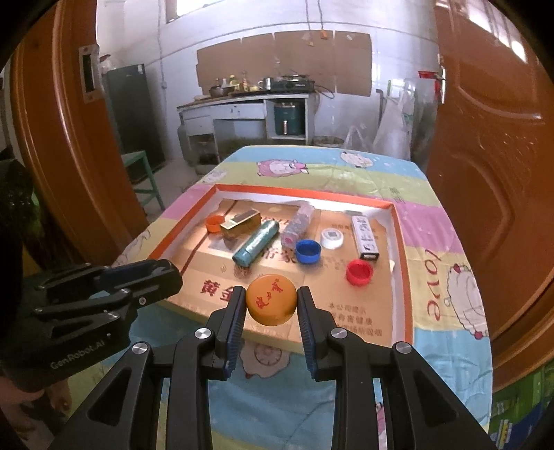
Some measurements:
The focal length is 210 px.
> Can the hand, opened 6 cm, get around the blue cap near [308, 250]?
yes
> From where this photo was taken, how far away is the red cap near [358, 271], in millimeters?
about 227 mm
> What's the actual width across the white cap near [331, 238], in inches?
about 1.1 in
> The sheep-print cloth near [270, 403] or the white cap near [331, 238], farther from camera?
the white cap
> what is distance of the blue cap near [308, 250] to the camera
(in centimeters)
about 25.7 cm
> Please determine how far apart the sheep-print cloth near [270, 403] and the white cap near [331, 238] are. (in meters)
about 0.198 m
